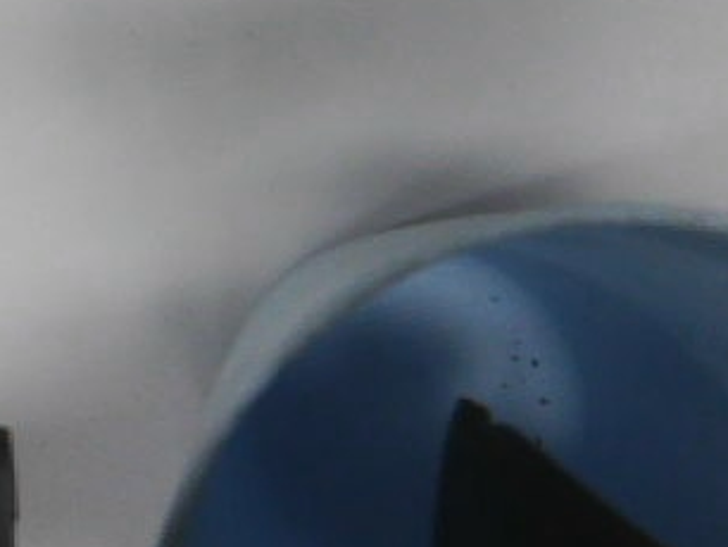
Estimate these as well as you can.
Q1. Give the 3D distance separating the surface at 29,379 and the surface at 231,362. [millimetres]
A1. Just about 31 millimetres.

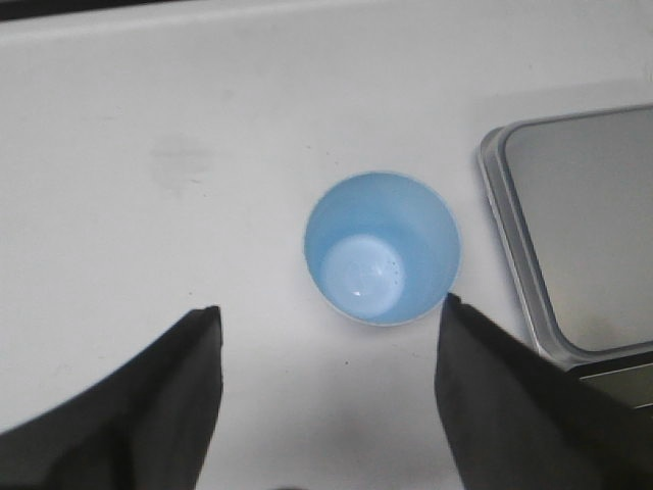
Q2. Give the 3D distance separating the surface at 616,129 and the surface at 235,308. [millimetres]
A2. Just about 263 millimetres.

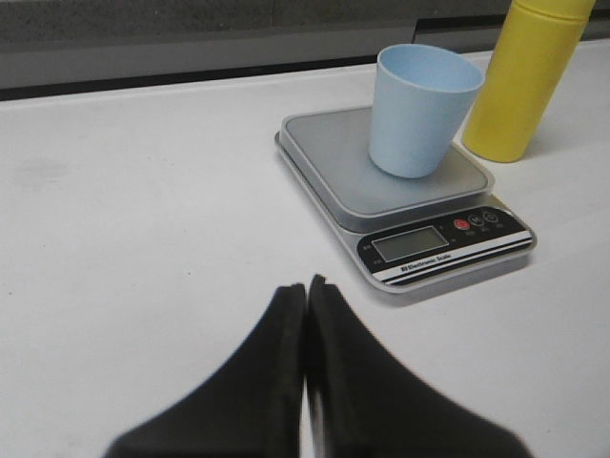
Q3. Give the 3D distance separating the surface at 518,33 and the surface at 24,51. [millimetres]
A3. Just about 450 millimetres.

